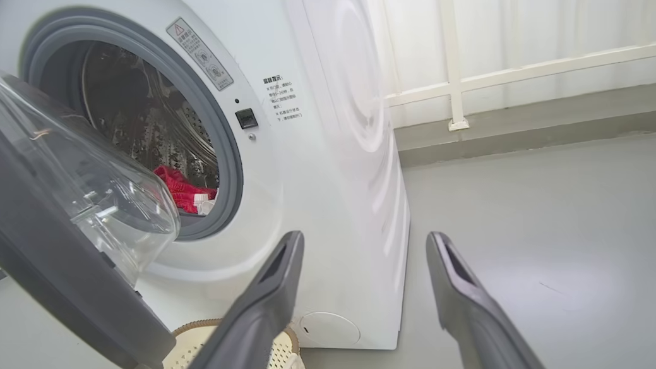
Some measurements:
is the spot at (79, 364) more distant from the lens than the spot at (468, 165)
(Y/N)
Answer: N.
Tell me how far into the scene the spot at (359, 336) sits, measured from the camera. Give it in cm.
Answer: The camera is 52.0 centimetres from the spot at (359, 336).
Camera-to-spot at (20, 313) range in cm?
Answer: Close to 113.8 centimetres.
